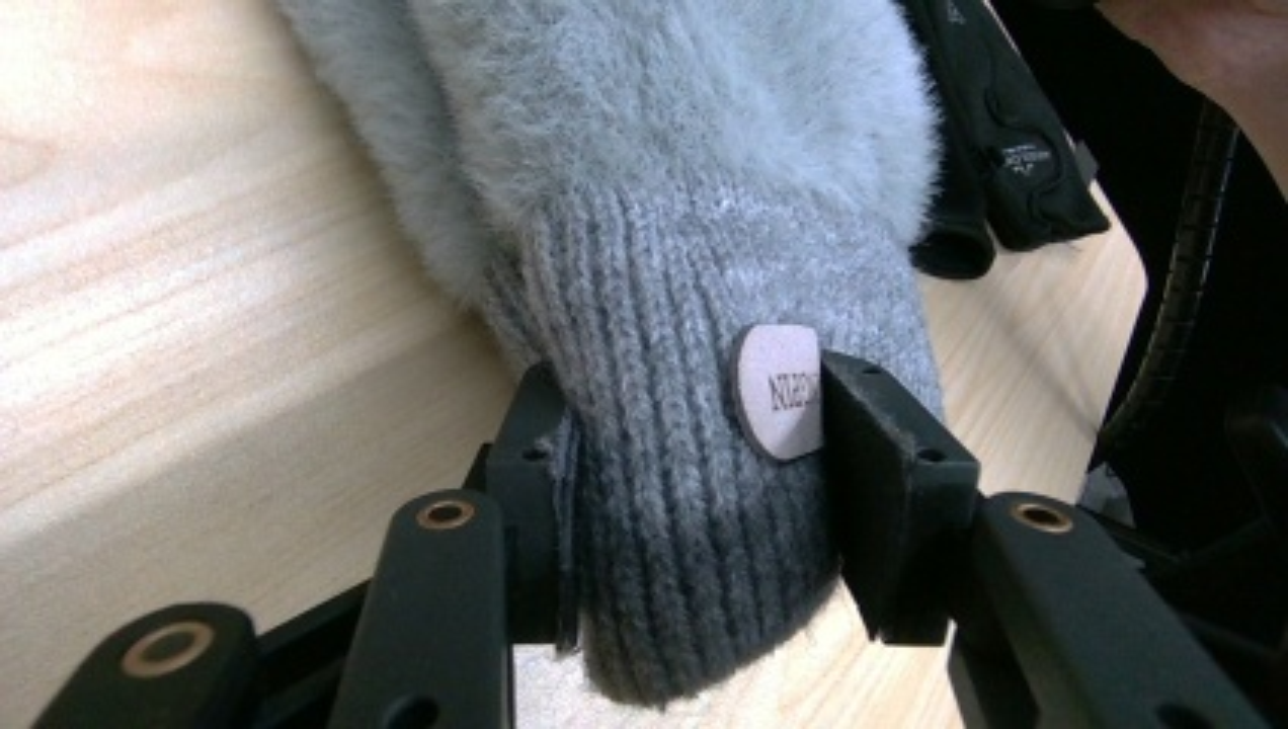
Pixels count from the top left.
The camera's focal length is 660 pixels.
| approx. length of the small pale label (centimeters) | 1.9 |
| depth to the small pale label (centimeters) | 9.0 |
